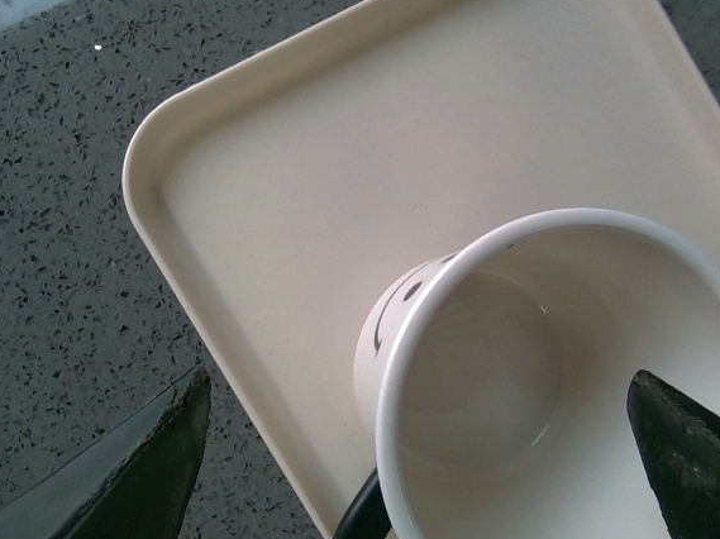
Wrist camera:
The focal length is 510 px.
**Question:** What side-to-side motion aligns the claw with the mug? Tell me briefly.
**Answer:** 0.040 m to the right, approximately.

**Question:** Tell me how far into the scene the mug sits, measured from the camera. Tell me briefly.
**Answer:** Around 0.201 m.

